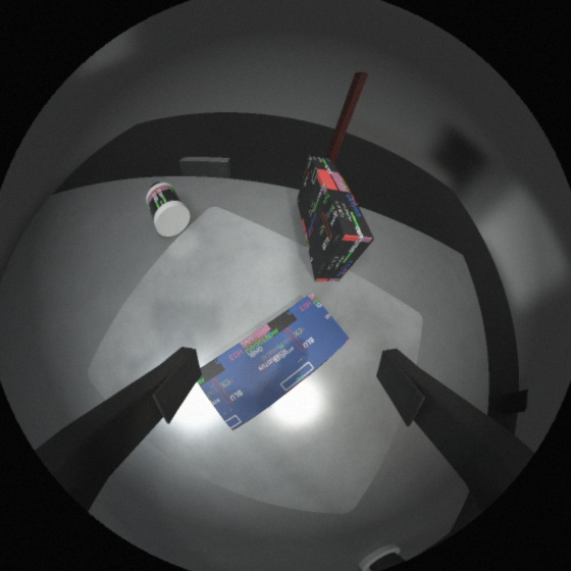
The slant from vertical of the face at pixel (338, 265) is 0 deg.
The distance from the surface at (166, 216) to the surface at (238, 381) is 24.9 cm.
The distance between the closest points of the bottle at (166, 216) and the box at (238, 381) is 21.3 cm.
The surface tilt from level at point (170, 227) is 90 deg.
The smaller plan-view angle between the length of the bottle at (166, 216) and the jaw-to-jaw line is 49 deg.
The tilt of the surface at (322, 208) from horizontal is 90 deg.
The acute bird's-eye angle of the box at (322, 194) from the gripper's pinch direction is 83 deg.
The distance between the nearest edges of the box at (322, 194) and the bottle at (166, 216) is 19.4 cm.
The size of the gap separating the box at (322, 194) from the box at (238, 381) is 3.5 cm.
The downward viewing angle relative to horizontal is 62 deg.
